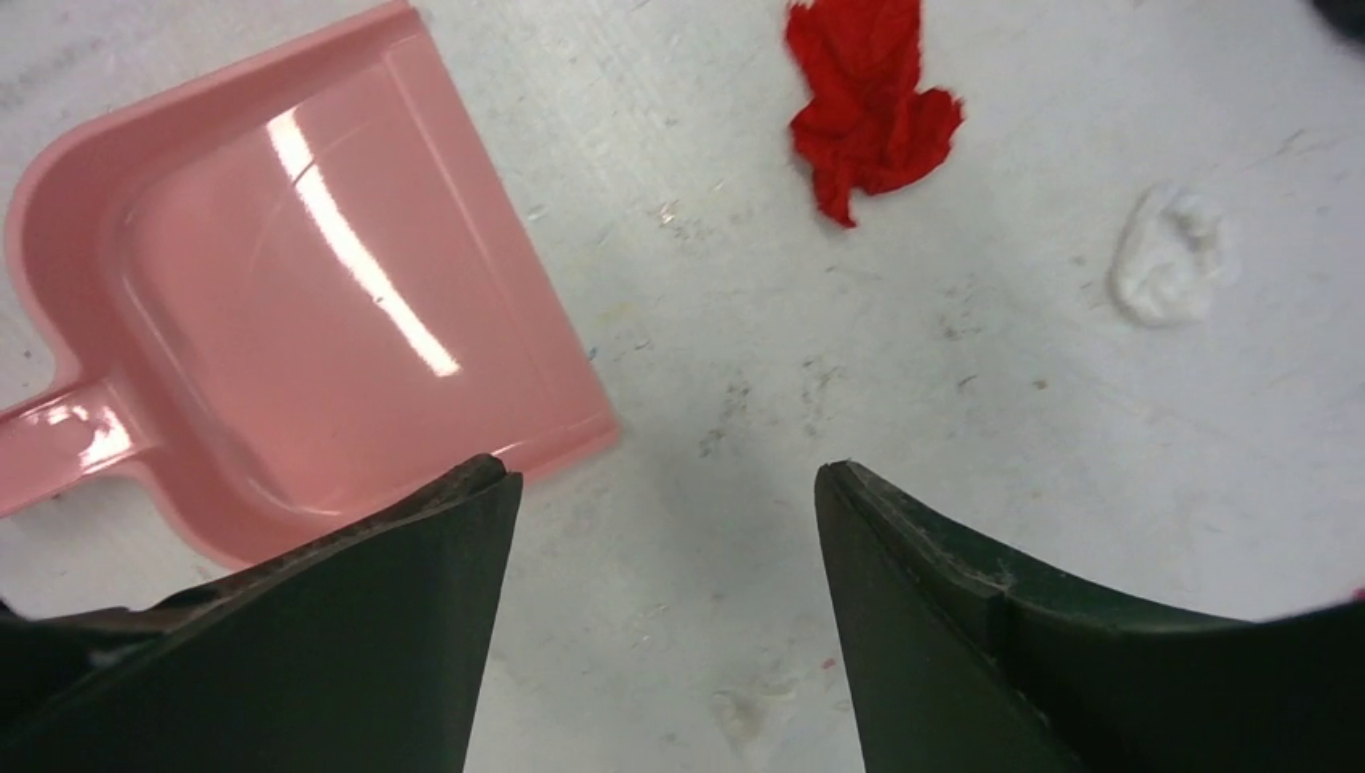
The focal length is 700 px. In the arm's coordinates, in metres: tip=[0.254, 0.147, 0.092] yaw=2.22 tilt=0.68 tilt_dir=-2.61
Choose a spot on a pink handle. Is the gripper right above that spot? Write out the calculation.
Pink handle: at (68, 435)
Spot straight below the gripper: (642, 388)
Error right in the picture: about -0.180 m
Error up in the picture: about -0.011 m
Picture right, in the arm's axes = (cos(yaw), sin(yaw)) = (cos(2.22), sin(2.22)) = (-0.605, 0.797)
Picture up, in the arm's axes = (-sin(yaw), cos(yaw)) = (-0.797, -0.605)
Move = error right * picture right + error up * picture up = -0.180 * (-0.605, 0.797) + (-0.011) * (-0.797, -0.605) = (0.118, -0.137) m
Goal = tip + move = (0.254, 0.147) + (0.118, -0.137) = (0.372, 0.010) m
Length of the move = sqrt(0.118^2 + (-0.137)^2) = 0.181 m
Lined up (within 0.02 m)? 0.181 >= 0.02, so no
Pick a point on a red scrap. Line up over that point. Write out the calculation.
Red scrap: at (874, 128)
Spot straight below the gripper: (642, 388)
Error right in the picture: about 0.072 m
Error up in the picture: about 0.083 m
Picture right, in the arm's axes = (cos(yaw), sin(yaw)) = (cos(2.22), sin(2.22)) = (-0.605, 0.797)
Picture up, in the arm's axes = (-sin(yaw), cos(yaw)) = (-0.797, -0.605)
Move = error right * picture right + error up * picture up = 0.072 * (-0.605, 0.797) + 0.083 * (-0.797, -0.605) = (-0.110, 0.007) m
Goal = tip + move = (0.254, 0.147) + (-0.110, 0.007) = (0.144, 0.154) m
Length of the move = sqrt((-0.110)^2 + 0.007^2) = 0.110 m
Already lined up (within 0.02 m)? 0.110 >= 0.02, so no
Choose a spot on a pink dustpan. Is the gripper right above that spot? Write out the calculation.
Pink dustpan: at (282, 282)
Spot straight below the gripper: (642, 388)
Error right in the picture: about -0.113 m
Error up in the picture: about 0.036 m
Picture right, in the arm's axes = (cos(yaw), sin(yaw)) = (cos(2.22), sin(2.22)) = (-0.605, 0.797)
Picture up, in the arm's axes = (-sin(yaw), cos(yaw)) = (-0.797, -0.605)
Move = error right * picture right + error up * picture up = -0.113 * (-0.605, 0.797) + 0.036 * (-0.797, -0.605) = (0.040, -0.112) m
Goal = tip + move = (0.254, 0.147) + (0.040, -0.112) = (0.294, 0.035) m
Length of the move = sqrt(0.040^2 + (-0.112)^2) = 0.119 m
Lined up (within 0.02 m)? 0.119 >= 0.02, so no
